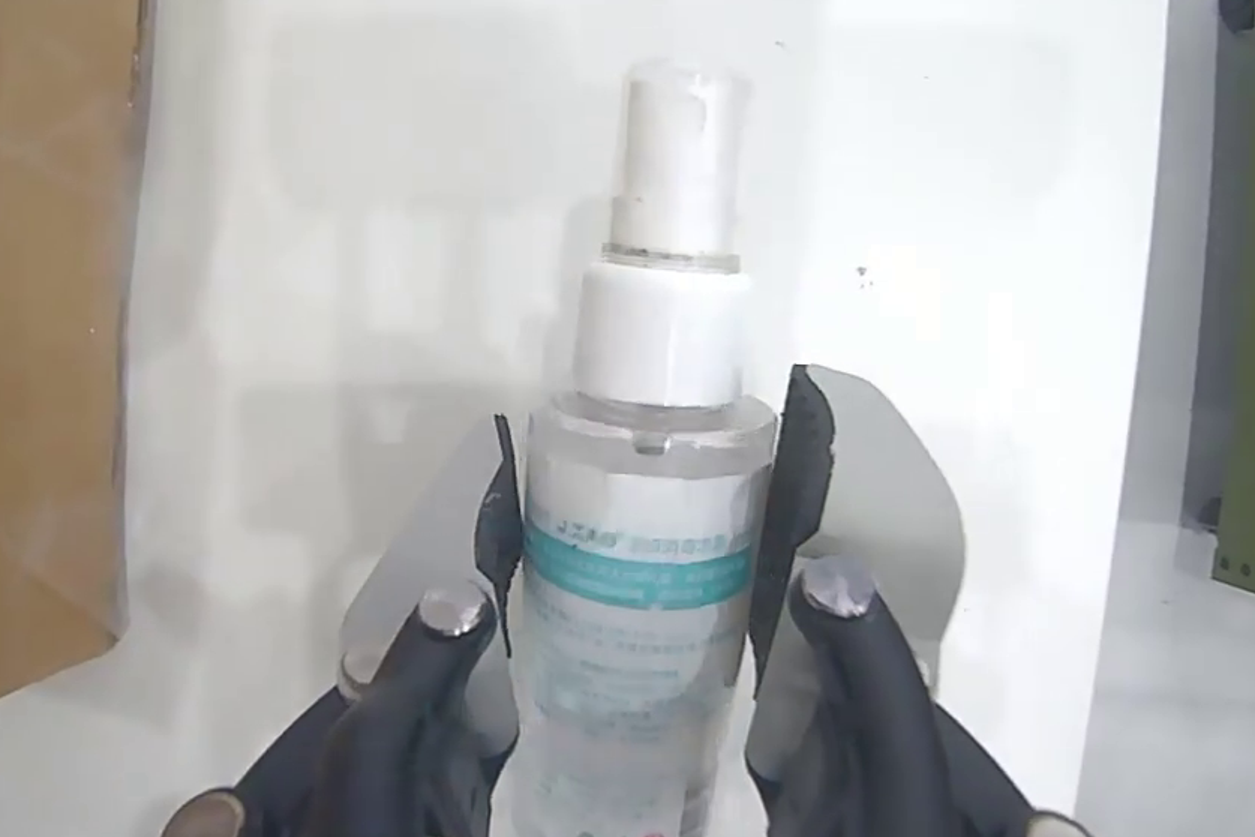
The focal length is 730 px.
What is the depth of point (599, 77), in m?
0.156
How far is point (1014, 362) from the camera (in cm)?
14.8
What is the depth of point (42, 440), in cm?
14.8
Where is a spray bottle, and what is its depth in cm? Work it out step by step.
Position in the image: (646, 485)
Opposite edges: (526, 466), (764, 502)
Apparent size = √((764 - 526)² + (502 - 466)²) = 241 px
Actual size ≈ 3.6 cm
Depth = focal length · actual size / apparent size = 730 · 3.6 / 241 = 10.9 cm
